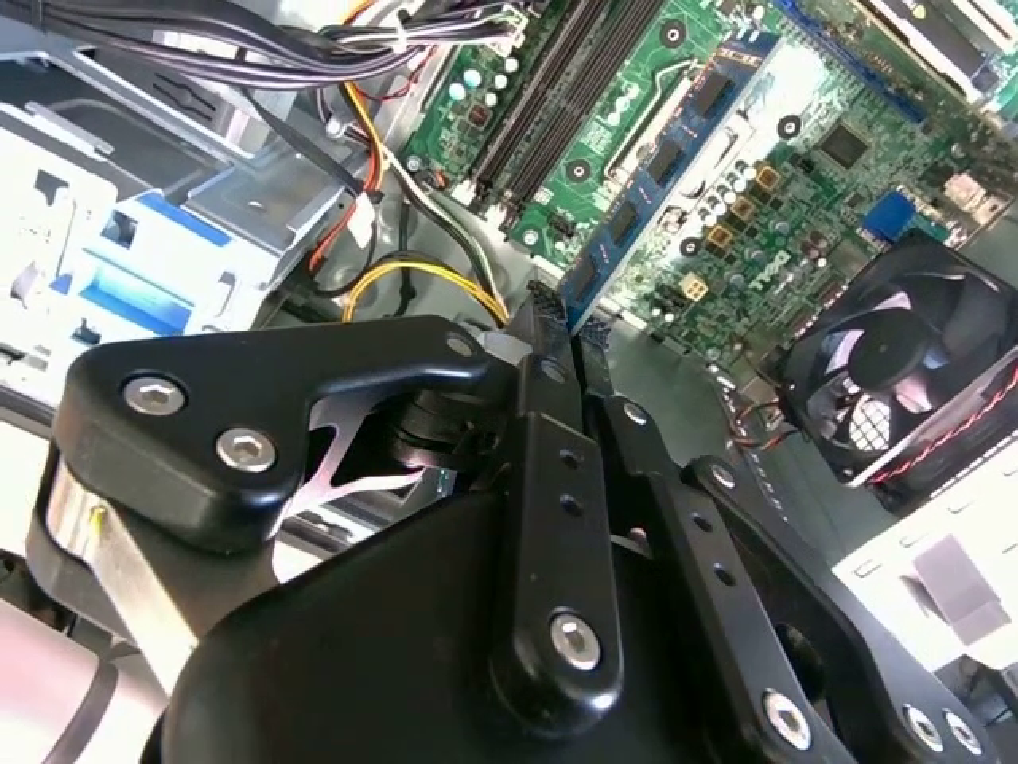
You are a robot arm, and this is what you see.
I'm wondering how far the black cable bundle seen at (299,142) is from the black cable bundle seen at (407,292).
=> 13.4 centimetres
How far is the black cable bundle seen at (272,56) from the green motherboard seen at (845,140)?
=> 26.7 centimetres
